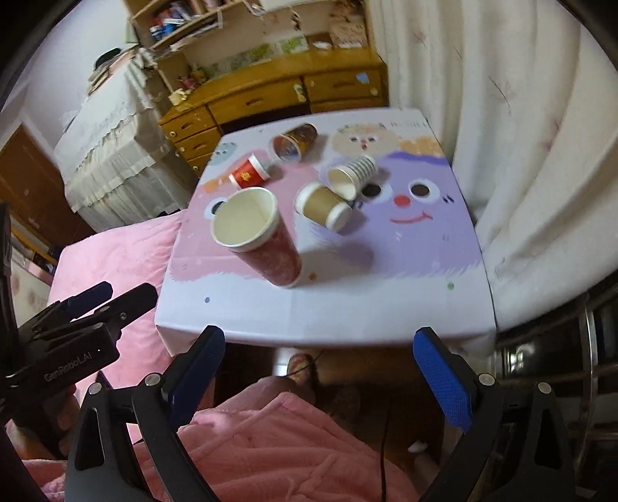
Between the tall red paper cup @ (263, 239) and the dark brown cup @ (295, 141), what's the distance in mm? Digits only. Answer: 361
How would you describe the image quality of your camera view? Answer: Fairly bright, slightly soft, with wide-angle distortion
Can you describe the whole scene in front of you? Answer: Several paper cups, one upright and the others lying on their sides, are on a table with a colorful cartoon-face cover. Black gripper jaws with blue pads reach in from the bottom, above someone's pink-clad lap. Behind the table are a wooden desk with drawers and a cloth-covered piece of furniture, with a pale curtain on the right.
How far from the camera would you say the small red cup @ (249, 174) is in mm? Digits only. Answer: 537
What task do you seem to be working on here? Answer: Probably picking up or sorting paper cups
